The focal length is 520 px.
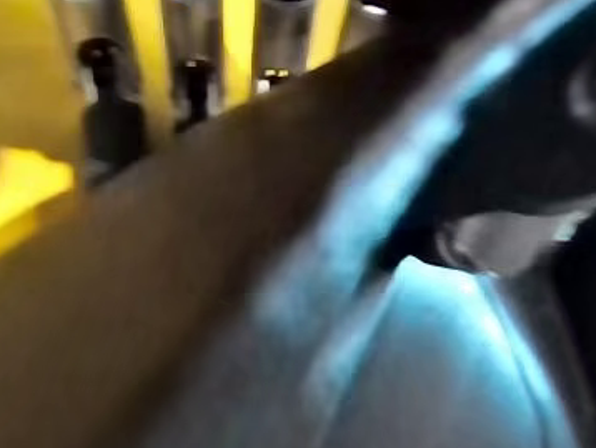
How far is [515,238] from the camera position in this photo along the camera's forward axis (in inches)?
2.73

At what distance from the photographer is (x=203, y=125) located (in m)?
0.091

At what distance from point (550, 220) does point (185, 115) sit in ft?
0.239

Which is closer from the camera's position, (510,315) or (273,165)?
(273,165)

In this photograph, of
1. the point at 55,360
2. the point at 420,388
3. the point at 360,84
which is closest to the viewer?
the point at 55,360

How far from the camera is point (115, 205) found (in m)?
0.069

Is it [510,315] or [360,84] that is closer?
[360,84]

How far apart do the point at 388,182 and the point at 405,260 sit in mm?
22

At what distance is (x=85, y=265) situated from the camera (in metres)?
0.056

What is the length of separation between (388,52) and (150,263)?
0.125 feet

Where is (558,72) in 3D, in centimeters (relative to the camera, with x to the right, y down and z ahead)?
(2.6, -1.5, 5.4)

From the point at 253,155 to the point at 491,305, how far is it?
0.245 ft

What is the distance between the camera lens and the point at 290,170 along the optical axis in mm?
64

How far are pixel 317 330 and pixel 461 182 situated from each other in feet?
0.079

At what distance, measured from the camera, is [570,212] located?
0.207ft

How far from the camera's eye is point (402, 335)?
0.089 metres

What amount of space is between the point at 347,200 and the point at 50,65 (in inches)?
7.04

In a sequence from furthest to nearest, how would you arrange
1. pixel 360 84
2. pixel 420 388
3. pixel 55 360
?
pixel 420 388 > pixel 360 84 > pixel 55 360

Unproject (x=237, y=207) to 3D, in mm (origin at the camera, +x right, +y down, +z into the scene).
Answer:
(-7, -2, 63)

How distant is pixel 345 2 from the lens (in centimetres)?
8.3

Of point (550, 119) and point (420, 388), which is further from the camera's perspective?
point (420, 388)

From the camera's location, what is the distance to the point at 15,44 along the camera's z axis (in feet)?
0.575

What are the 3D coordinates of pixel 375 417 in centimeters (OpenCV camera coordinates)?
(1.1, 2.9, 8.2)
